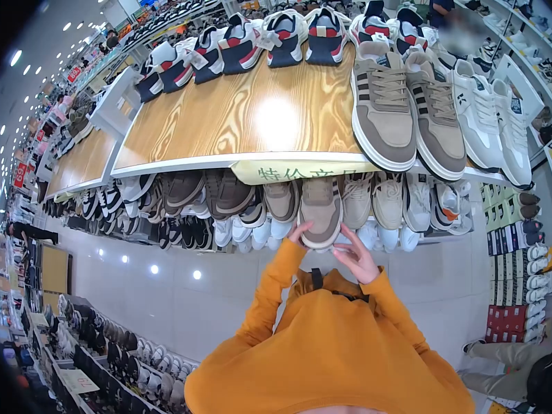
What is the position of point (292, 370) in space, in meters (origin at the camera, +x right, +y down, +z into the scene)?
(0.015, 0.198, 0.202)

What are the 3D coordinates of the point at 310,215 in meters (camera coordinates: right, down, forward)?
(0.074, 0.019, 0.453)

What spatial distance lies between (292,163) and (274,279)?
0.25 m

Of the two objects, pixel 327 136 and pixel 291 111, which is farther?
pixel 291 111

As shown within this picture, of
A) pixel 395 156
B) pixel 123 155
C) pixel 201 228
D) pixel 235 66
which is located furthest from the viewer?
pixel 201 228

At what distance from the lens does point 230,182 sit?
0.59m

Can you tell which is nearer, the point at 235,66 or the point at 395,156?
the point at 395,156

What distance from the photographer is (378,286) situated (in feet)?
1.27

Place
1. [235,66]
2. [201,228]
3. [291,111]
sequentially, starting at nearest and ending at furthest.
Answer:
[291,111] → [235,66] → [201,228]

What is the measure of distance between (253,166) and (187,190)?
0.36 m

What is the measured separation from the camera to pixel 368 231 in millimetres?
908

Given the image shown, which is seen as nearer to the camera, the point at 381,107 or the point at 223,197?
the point at 381,107

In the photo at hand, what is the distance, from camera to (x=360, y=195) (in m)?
0.61

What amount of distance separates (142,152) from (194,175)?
221 millimetres

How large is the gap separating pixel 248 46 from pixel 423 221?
0.73m

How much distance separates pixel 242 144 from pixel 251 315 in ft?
1.18

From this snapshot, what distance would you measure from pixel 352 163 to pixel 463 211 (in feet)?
3.12

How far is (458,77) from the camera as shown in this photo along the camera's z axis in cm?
24.9

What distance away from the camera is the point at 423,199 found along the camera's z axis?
1.764 ft

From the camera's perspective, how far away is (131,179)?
27.75 inches

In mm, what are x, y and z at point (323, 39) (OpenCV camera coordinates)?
(96, -386, 363)

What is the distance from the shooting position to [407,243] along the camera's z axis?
86.2 cm

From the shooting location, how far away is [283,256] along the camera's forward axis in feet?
1.47
